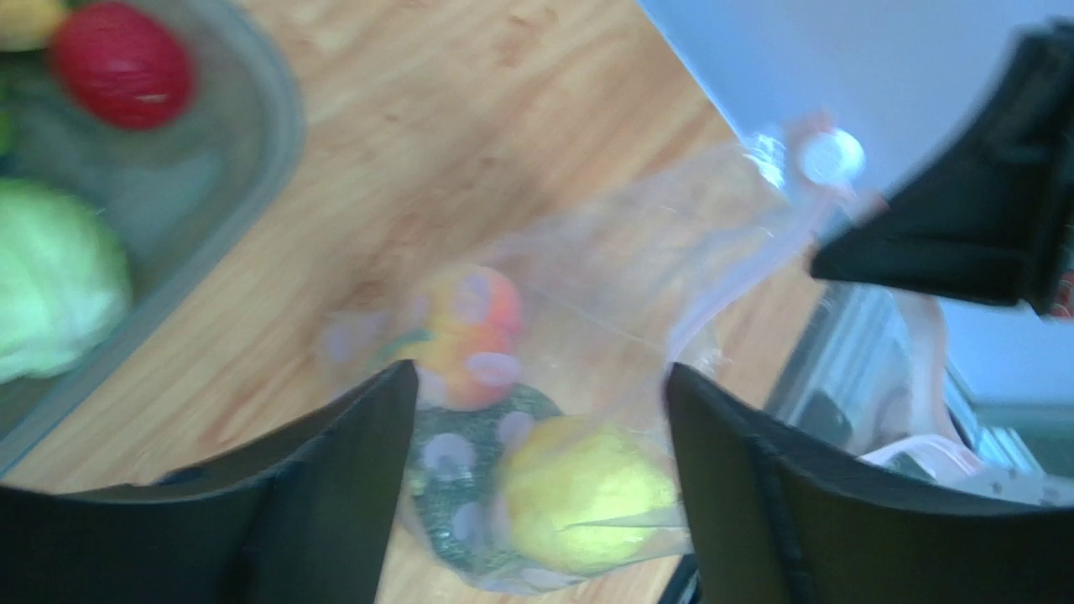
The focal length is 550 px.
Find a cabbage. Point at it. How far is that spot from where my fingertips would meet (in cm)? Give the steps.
Where the fingertips would meet: pixel (541, 377), depth ≈ 14.9 cm
Cabbage: pixel (49, 278), depth ≈ 25.0 cm
Ahead = object depth − fingertip depth = 25.0 − 14.9 = 10.1 cm
Right of the fingertips ≈ -22.9 cm
Down from the fingertips ≈ -3.3 cm
Distance = √(ahead² + right² + down²) = √(10.1² + (-22.9)² + (-3.3)²) = 25.2 cm
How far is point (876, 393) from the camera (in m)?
0.658
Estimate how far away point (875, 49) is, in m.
0.518
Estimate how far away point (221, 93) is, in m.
0.339
